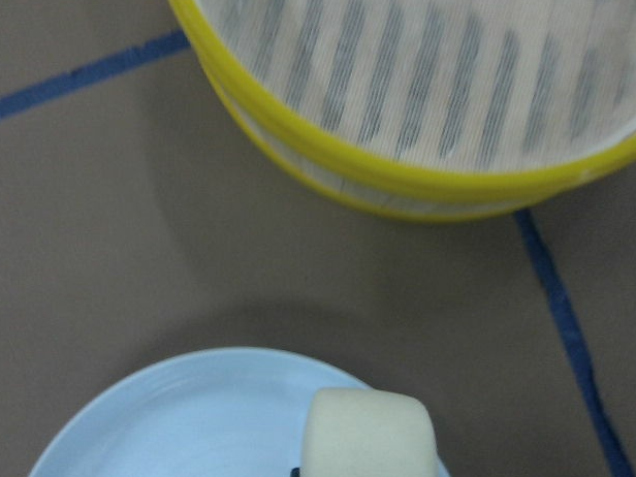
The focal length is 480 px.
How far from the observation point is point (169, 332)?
8.64 inches

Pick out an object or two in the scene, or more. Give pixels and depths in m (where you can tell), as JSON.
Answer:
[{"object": "bun", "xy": [371, 436], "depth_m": 0.111}, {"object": "steamer", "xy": [406, 178]}]

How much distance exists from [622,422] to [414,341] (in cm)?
10.3

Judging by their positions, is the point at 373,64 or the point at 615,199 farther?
the point at 615,199

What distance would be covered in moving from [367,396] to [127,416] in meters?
0.12

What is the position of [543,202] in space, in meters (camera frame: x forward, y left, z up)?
(0.226, -0.107, 0.017)

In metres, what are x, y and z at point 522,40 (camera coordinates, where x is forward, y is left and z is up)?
(0.202, -0.087, 0.084)

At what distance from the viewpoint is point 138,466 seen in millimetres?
208

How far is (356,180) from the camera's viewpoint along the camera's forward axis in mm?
177

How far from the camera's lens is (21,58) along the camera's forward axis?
23.0cm

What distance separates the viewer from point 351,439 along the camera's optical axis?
0.11 m

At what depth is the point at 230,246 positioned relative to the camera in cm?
22.3

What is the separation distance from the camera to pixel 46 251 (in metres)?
0.22

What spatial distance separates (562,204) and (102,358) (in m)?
0.23

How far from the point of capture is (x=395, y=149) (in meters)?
0.20

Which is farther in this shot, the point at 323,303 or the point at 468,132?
the point at 323,303

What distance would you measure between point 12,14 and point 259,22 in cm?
12.9
